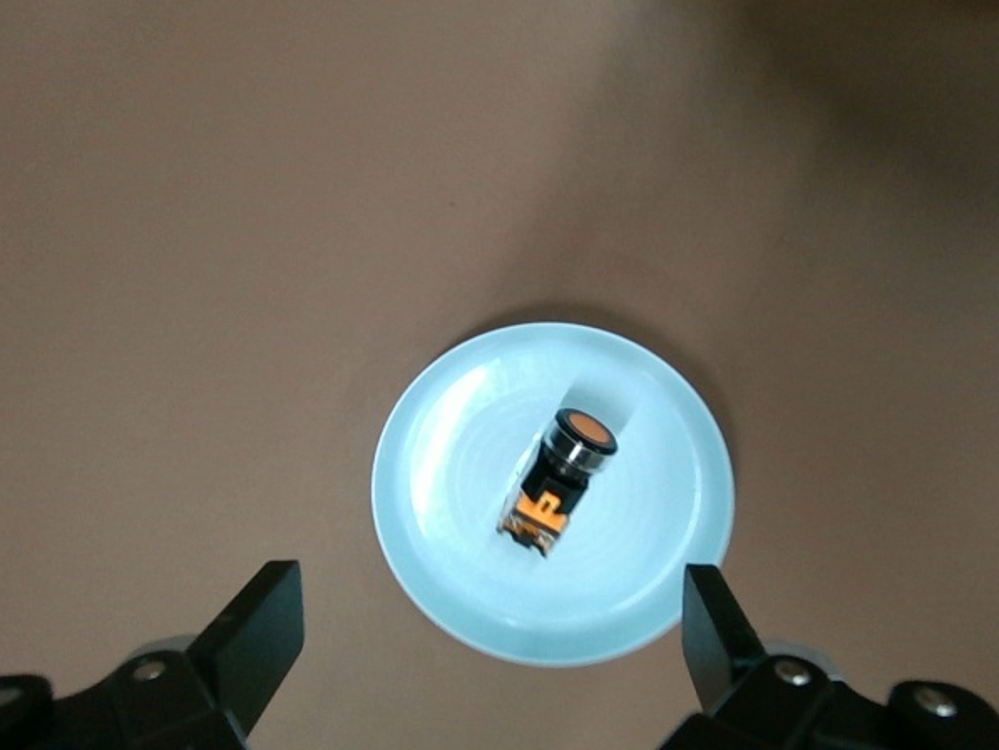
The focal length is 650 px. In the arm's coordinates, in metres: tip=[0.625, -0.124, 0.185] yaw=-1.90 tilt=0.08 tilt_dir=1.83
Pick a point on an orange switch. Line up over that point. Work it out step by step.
Orange switch: pixel (563, 477)
Where the gripper would land: (537, 430)
Error right in the image ≈ 0.014 m
Error up in the image ≈ -0.015 m
Image right, in the arm's axes = (cos(yaw), sin(yaw)) = (cos(-1.90), sin(-1.90)) = (-0.323, -0.946)
Image up, in the arm's axes = (-sin(yaw), cos(yaw)) = (0.946, -0.323)
Move = error right × image right + error up × image up = 0.014 × (-0.323, -0.946) + (-0.015) × (0.946, -0.323) = (-0.019, -0.008) m
New position = tip + move = (0.625, -0.124) + (-0.019, -0.008) = (0.606, -0.132) m
Length of the move = √((-0.019)² + (-0.008)²) = 0.021 m
Lined up to begin with (within 0.02 m)? 0.021 ≥ 0.02, so no
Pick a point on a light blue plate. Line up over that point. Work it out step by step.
Light blue plate: pixel (650, 603)
Where the gripper would land: (537, 430)
Error right in the image ≈ 0.059 m
Error up in the image ≈ -0.096 m
Image right, in the arm's axes = (cos(yaw), sin(yaw)) = (cos(-1.90), sin(-1.90)) = (-0.323, -0.946)
Image up, in the arm's axes = (-sin(yaw), cos(yaw)) = (0.946, -0.323)
Move = error right × image right + error up × image up = 0.059 × (-0.323, -0.946) + (-0.096) × (0.946, -0.323) = (-0.110, -0.025) m
New position = tip + move = (0.625, -0.124) + (-0.110, -0.025) = (0.515, -0.149) m
Length of the move = √((-0.110)² + (-0.025)²) = 0.113 m
Lined up to begin with (within 0.02 m)? 0.113 ≥ 0.02, so no
